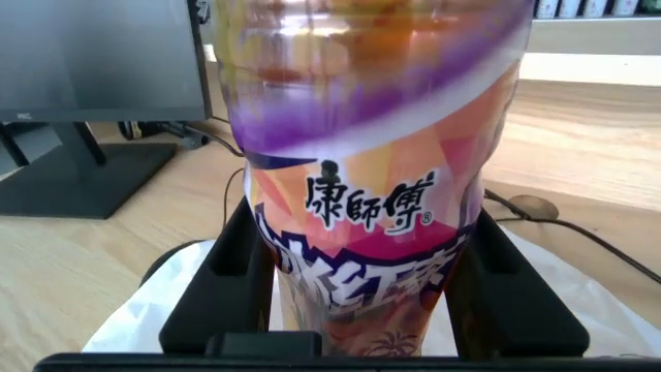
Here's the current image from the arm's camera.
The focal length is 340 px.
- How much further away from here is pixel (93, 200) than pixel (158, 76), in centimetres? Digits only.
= 7
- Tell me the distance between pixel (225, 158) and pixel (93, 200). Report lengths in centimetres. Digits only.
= 18
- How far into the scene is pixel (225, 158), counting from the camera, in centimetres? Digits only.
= 52
